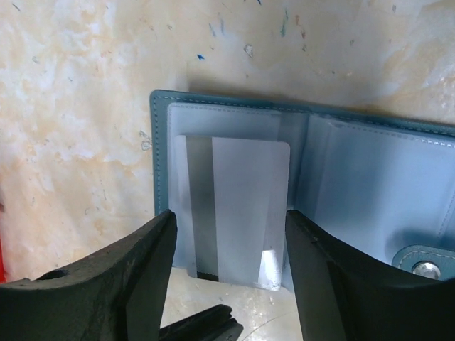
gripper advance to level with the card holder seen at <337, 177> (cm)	0.6
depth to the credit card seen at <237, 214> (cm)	15.1
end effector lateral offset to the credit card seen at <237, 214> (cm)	right by 0.3
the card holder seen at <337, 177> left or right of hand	right
